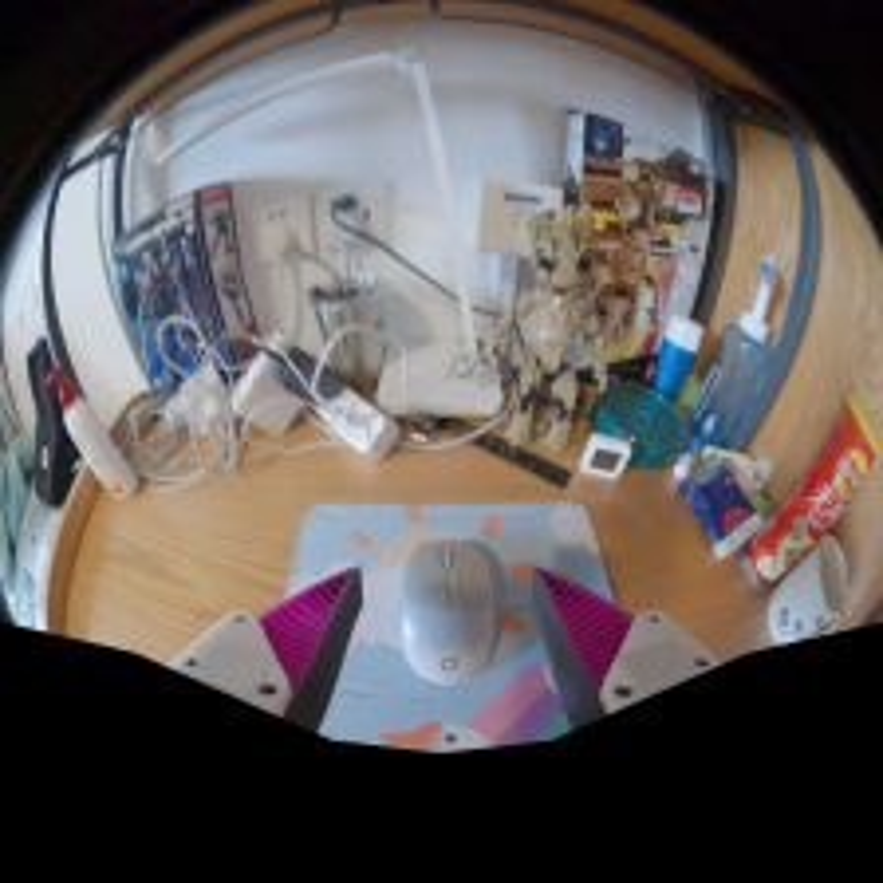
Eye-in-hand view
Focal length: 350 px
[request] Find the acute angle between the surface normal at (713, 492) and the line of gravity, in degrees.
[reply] 8 deg.
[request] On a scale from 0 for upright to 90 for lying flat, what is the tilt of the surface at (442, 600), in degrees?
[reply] 85 deg.
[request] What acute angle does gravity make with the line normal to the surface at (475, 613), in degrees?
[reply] 27 deg.
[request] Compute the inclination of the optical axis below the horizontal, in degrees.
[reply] 45 deg.
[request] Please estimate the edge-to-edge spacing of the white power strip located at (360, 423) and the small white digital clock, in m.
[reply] 0.182 m.
